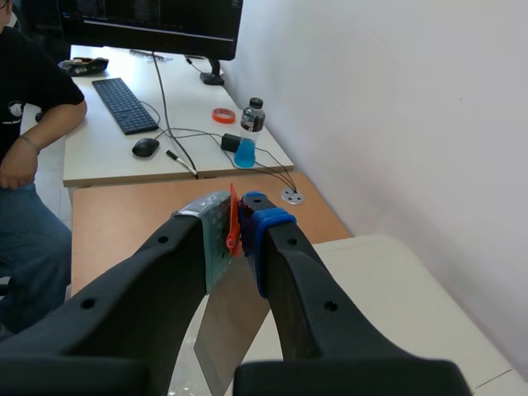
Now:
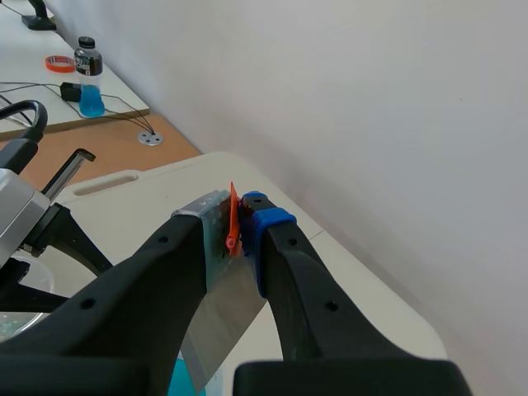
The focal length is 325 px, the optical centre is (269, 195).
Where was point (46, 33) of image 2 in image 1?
[216, 88]
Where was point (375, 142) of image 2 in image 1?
out of view
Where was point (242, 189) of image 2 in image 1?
[406, 287]
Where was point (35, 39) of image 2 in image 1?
[206, 92]
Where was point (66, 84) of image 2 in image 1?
[227, 135]
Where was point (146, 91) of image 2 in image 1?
[293, 149]
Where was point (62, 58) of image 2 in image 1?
[225, 110]
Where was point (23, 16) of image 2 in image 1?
[202, 73]
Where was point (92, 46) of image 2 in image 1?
[260, 106]
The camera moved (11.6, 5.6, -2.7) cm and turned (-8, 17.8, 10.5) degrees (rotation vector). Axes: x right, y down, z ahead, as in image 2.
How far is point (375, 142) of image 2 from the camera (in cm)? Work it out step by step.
Same point in image 1: out of view, so can't triangulate
Estimated depth ≈ 60.9 cm
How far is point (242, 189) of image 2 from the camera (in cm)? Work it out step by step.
Same point in image 1: (406, 287)
Lens distortion: small
Without the rotation = (406, 287) rotated by (8, -17.8, -10.5) degrees = (305, 219)
Shift in x = 305 - 242 = 63 px
Pixels from centre = 305 - 269 = 36 px
Depth = (focal length · move right - pixels from centre · move ahead) / shift = (325 · 11.6 - 36 · (-2.7)) / 63 = (3770 - (-97.2)) / 63 = 3867.2 / 63 = 61.4 cm
